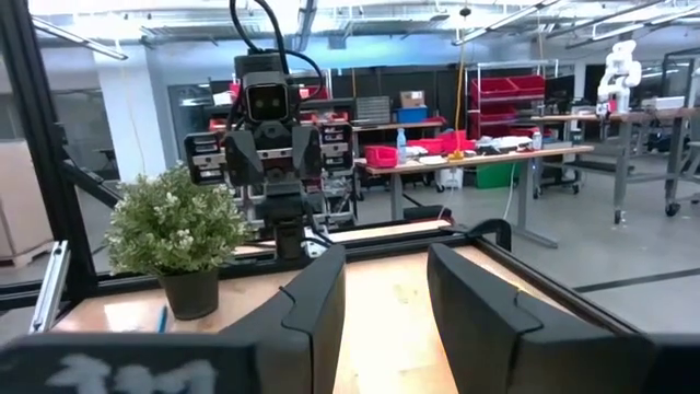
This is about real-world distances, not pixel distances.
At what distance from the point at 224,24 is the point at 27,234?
319.9 cm

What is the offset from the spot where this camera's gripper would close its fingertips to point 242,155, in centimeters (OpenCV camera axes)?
(-12.6, -6.2, 25.9)

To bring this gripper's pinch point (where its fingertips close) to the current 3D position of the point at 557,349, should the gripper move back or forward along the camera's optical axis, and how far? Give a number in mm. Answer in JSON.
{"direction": "back", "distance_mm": 61}

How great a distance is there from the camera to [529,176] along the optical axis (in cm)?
301.0

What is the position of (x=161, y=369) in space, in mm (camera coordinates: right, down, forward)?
(-19, 17, 35)

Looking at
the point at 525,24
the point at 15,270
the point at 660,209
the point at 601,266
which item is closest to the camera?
the point at 601,266

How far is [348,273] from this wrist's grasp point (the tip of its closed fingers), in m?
0.547

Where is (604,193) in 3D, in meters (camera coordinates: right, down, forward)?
(3.040, -0.057, 4.202)

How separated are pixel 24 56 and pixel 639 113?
3.972 metres

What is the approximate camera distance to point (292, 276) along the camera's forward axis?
2.110ft

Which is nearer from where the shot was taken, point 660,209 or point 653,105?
point 653,105

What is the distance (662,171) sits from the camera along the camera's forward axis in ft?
11.344

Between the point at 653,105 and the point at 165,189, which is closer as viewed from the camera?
the point at 165,189

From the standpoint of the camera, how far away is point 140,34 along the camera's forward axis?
456.3cm

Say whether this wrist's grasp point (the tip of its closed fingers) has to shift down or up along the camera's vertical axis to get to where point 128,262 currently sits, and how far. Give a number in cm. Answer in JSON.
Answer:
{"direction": "down", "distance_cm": 6.4}

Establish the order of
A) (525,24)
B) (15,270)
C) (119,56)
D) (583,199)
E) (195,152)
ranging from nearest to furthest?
1. (195,152)
2. (15,270)
3. (583,199)
4. (119,56)
5. (525,24)

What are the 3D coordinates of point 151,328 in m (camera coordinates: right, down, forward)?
(-0.289, 0.188, 0.501)

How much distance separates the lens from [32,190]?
3.264m

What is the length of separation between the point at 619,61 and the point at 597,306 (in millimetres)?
3434

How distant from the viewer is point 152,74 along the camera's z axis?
4729 mm

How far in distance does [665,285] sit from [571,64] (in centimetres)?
413.8

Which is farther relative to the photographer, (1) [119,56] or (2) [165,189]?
(1) [119,56]

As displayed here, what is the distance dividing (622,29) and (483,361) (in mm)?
6734

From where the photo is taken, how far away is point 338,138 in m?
0.422

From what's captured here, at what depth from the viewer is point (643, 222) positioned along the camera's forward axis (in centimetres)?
315.9

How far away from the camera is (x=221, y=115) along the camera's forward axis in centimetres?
226.0

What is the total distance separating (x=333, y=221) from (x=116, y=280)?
6.175 feet
